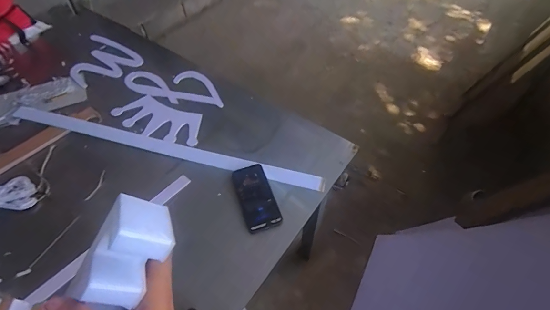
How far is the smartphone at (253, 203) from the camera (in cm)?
69.3
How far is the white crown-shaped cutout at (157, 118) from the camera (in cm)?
85.7
